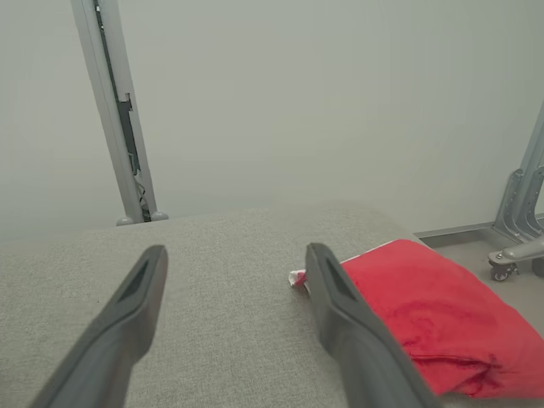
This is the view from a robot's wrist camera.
<question>Okay, point <251, 168> versus point <132, 109>: which one's closer to the camera?</question>
<answer>point <132, 109></answer>
<question>Okay, point <204, 132> versus point <515, 270>: which one's closer to the camera?</question>
<answer>point <204, 132></answer>
<question>Okay, point <52, 1> versus point <403, 104>: which one's closer to the camera?</question>
<answer>point <52, 1></answer>
<question>camera to point <467, 277> distance pls
Give it in centimeters. Just the number.</question>
<answer>29.1</answer>
<question>I want to know how far point <251, 168> is from point <132, 109>. Give it in centimeters. Just the number.</question>
<answer>27.8</answer>
